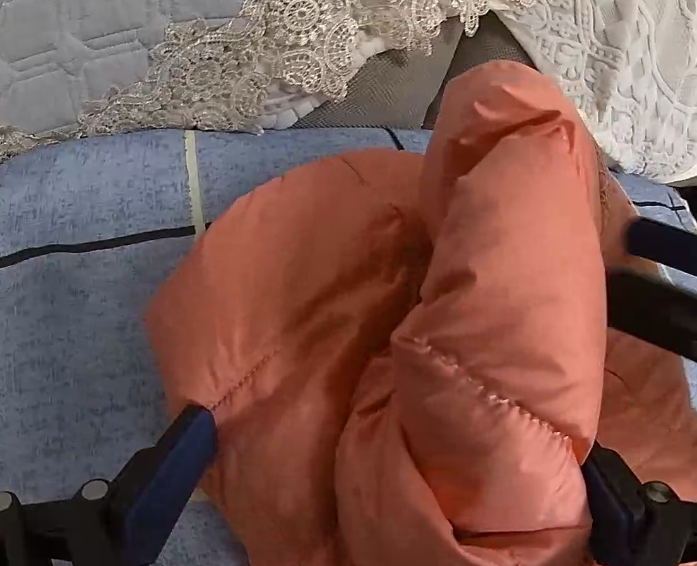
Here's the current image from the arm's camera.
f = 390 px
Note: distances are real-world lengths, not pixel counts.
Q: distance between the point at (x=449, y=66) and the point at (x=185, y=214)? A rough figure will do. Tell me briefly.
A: Roughly 0.30m.
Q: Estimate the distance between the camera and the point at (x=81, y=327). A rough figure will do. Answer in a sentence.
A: It's 0.18m away.
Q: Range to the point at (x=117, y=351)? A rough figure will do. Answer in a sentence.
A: It's 0.18m away.
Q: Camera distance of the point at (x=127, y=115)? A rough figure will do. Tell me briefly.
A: Looks like 0.22m.
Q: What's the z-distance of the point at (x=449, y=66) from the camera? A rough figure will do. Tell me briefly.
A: About 0.35m from the camera.
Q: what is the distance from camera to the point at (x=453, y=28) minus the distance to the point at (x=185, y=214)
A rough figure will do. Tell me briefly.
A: 0.04m, approximately.
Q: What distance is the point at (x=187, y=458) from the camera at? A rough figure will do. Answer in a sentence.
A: The camera is 0.09m from the point at (x=187, y=458).
